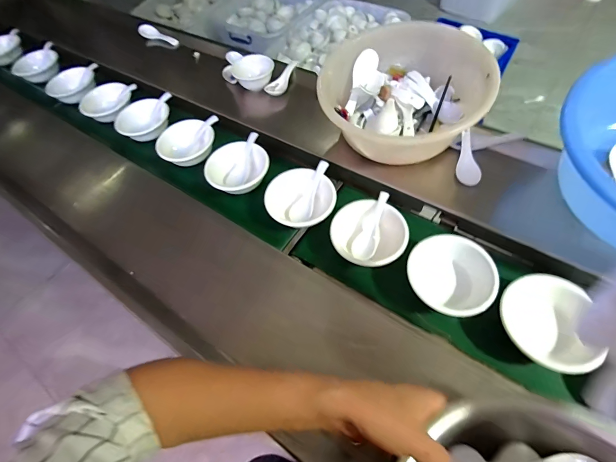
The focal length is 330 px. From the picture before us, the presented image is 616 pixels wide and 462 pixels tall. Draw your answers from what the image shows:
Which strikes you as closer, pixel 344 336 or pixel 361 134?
pixel 344 336

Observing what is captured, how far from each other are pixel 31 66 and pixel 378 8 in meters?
1.668

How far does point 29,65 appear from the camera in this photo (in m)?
0.895

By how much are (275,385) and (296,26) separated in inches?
75.42

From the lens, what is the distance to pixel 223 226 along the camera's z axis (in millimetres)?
515

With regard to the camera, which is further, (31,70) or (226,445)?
(226,445)

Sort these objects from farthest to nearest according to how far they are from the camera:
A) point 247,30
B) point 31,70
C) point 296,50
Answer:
point 247,30
point 296,50
point 31,70

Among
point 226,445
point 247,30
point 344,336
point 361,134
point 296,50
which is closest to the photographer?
point 344,336

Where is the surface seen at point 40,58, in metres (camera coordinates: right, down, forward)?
(-0.743, -0.478, 0.905)

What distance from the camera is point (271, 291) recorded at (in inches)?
18.39

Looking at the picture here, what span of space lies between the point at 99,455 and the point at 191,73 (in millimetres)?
1321

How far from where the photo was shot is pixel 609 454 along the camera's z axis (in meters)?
0.286

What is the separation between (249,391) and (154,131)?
61.7cm

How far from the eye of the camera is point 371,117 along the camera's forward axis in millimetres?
563

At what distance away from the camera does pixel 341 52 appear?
522 mm

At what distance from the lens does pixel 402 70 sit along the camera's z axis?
61.6cm

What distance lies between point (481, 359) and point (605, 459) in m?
0.142

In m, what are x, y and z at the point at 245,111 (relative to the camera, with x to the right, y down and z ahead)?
(-0.138, -0.266, 0.723)

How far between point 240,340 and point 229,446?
89.8 centimetres

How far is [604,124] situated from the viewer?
487 millimetres

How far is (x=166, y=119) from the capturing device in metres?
0.714

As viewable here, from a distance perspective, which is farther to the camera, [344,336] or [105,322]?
[105,322]

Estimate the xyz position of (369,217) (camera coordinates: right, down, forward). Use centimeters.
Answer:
(9.7, -2.2, 51.3)
